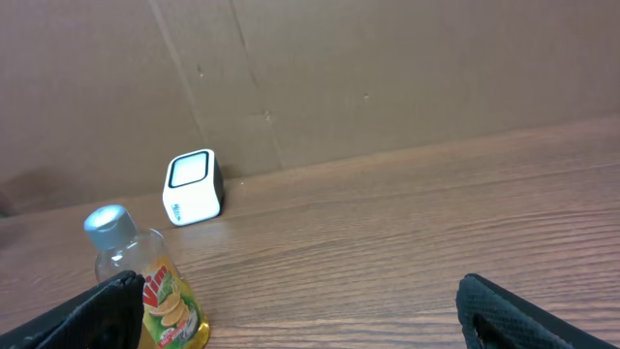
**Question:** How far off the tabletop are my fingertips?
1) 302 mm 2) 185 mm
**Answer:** 2) 185 mm

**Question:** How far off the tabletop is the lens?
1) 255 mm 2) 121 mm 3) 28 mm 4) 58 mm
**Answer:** 1) 255 mm

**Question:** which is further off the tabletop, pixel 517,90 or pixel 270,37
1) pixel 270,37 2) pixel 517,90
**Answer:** 1) pixel 270,37

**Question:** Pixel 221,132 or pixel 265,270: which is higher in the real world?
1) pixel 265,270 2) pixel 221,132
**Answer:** 2) pixel 221,132

